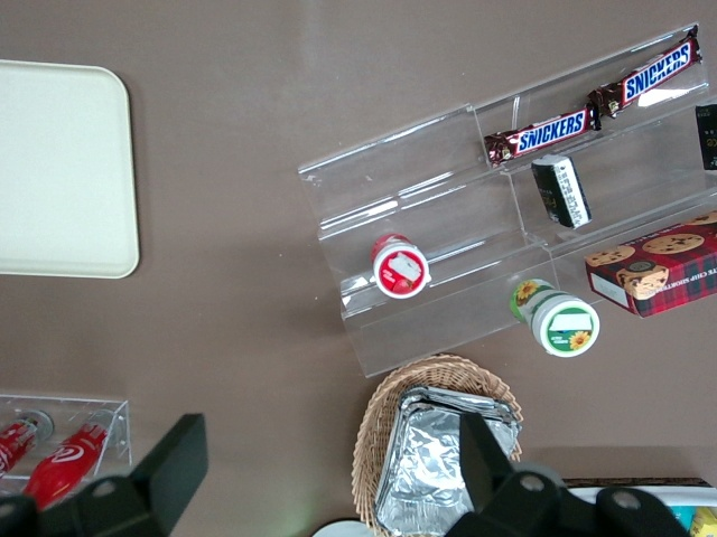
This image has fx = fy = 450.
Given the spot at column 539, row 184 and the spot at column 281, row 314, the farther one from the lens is the spot at column 281, row 314.
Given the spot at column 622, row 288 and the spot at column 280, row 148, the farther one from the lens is the spot at column 280, row 148.
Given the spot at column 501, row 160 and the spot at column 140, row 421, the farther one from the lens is the spot at column 140, row 421.
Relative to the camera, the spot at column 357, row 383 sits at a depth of 63.9 cm.
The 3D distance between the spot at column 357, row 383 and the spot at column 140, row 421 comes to 32.0 cm.
